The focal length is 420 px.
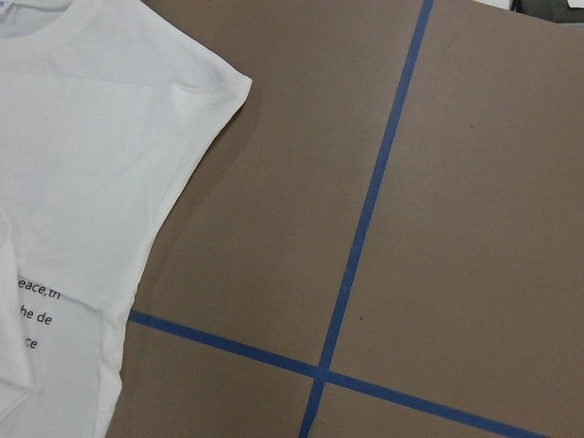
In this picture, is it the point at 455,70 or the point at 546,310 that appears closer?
the point at 546,310

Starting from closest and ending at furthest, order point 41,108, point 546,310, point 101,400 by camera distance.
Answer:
1. point 101,400
2. point 546,310
3. point 41,108

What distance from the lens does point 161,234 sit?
0.392m

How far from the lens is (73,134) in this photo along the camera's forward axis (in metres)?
0.406

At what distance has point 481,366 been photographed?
0.375 metres

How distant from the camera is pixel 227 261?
0.388m

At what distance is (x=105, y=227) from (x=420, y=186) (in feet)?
0.976

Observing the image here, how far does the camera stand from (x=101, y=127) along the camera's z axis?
0.408m

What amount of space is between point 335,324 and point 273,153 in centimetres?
17.0

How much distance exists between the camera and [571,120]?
416 millimetres

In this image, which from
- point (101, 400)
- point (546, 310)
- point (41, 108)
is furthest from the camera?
point (41, 108)

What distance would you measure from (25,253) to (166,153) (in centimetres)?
15.7

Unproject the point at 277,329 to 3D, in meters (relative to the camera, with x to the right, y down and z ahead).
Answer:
(-0.014, 0.101, 0.378)

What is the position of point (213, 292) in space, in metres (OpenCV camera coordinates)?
(-0.072, 0.068, 0.383)

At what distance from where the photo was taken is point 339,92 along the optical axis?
41.8cm

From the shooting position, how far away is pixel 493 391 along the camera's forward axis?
37.1cm

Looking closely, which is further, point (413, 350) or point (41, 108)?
point (41, 108)

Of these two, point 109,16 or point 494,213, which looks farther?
point 109,16

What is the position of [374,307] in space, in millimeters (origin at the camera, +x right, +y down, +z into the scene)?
(74, 82, 382)

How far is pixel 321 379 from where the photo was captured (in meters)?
0.371

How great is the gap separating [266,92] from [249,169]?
8.0 centimetres

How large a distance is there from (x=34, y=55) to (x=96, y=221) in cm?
18.5

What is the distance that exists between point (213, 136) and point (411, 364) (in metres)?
0.276
